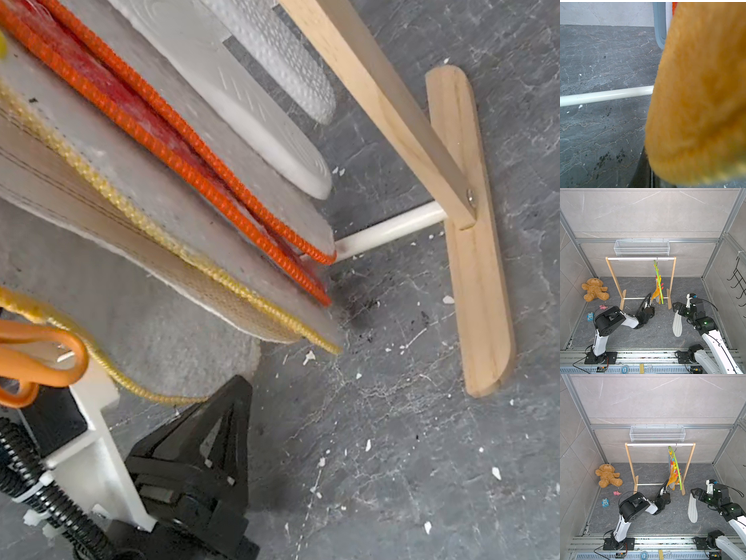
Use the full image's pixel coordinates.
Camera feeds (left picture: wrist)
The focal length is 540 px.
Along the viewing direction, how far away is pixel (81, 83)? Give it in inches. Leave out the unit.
9.7
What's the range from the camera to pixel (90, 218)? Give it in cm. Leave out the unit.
23.6
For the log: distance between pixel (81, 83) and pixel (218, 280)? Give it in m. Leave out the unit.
0.098
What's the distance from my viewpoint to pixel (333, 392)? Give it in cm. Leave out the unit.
37.1
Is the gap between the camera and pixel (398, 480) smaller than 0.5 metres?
Yes
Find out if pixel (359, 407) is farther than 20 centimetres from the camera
Yes
